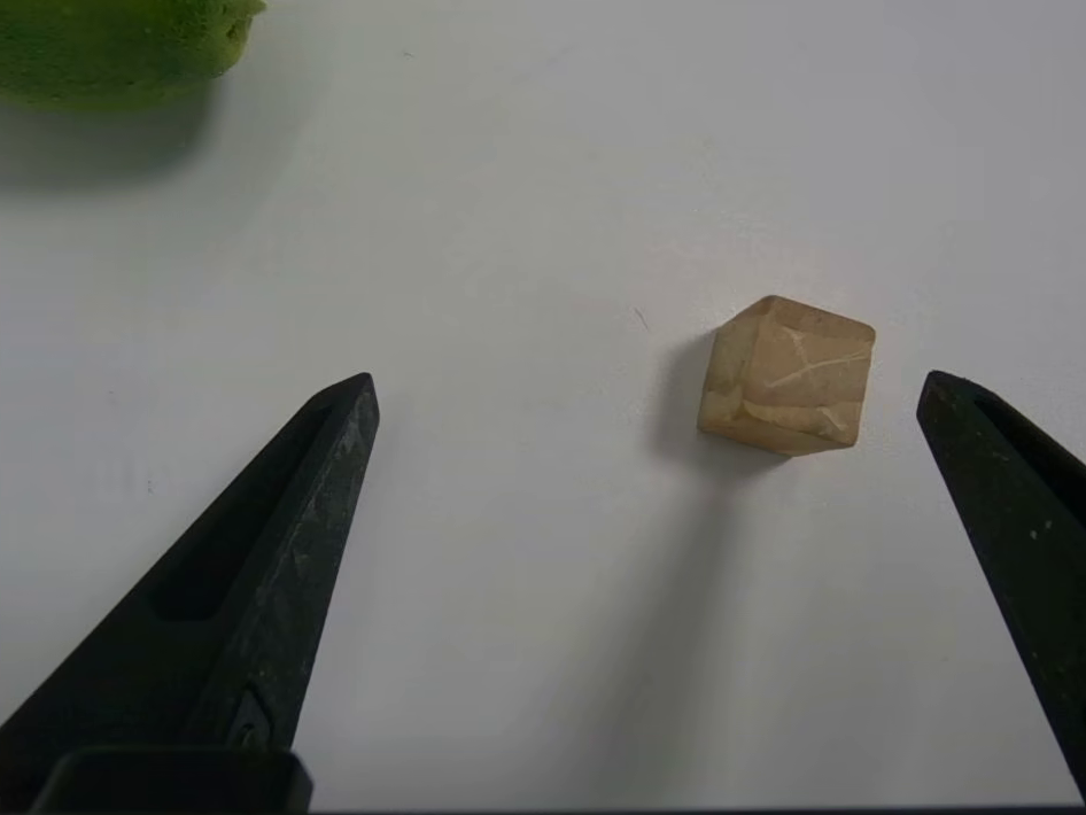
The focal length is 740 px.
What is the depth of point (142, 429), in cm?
14.6
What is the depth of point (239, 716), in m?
0.072
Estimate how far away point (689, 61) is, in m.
0.179
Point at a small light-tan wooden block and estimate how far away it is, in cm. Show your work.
Pixel: (785, 378)
Opposite edges: (709, 360), (866, 394)
Apparent span = sqrt((866 - 709)^2 + (394 - 360)^2) = 161 px
Physical span: about 3.4 cm
Depth = focal length * physical span / apparent span = 740 * 3.4 / 161 = 15.6 cm
